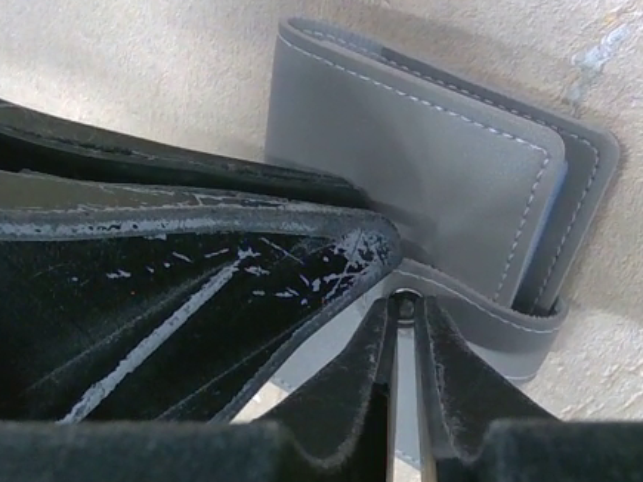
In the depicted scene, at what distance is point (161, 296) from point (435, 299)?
0.057 meters

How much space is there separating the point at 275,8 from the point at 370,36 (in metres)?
0.027

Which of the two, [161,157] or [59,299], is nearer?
[59,299]

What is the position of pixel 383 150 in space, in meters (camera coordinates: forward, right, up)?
(0.140, 0.014, 0.020)

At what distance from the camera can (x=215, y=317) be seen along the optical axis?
121 millimetres

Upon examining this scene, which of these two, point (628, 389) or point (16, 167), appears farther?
point (628, 389)

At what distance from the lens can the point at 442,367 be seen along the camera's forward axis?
0.319 feet

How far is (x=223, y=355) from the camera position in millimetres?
126

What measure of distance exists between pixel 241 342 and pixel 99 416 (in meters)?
0.027

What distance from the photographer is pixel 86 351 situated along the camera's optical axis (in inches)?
4.47

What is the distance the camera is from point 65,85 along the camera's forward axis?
0.712 ft

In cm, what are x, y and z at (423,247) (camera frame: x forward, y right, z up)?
(14.3, 2.3, -0.2)

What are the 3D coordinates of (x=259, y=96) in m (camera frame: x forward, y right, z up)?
(0.175, -0.016, 0.038)

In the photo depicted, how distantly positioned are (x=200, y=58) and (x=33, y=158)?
7.4 centimetres

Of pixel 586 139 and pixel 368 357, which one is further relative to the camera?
pixel 586 139

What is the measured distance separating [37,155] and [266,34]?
69 millimetres

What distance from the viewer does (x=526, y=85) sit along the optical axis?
0.133 meters

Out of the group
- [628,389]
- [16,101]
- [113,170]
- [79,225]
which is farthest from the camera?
[16,101]

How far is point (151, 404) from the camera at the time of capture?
0.122 metres

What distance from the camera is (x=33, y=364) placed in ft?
0.363

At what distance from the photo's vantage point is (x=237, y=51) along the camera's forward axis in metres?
0.173

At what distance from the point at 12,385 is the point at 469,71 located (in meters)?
0.106

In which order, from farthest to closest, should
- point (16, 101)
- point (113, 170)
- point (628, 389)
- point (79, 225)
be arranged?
point (16, 101) > point (628, 389) > point (113, 170) > point (79, 225)
